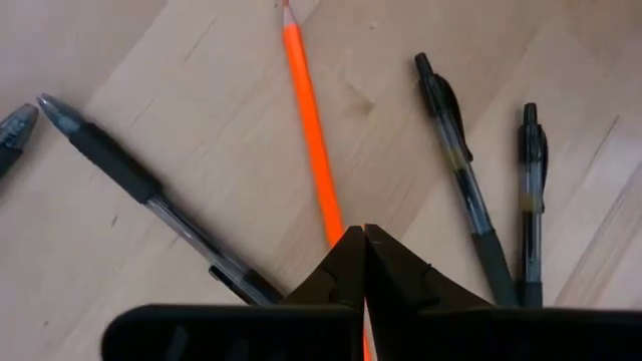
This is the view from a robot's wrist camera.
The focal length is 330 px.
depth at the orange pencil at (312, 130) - 13.9 cm
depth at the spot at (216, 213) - 13.5 cm
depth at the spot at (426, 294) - 6.1 cm
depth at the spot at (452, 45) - 15.5 cm
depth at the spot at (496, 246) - 15.3 cm
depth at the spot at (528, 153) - 15.9 cm
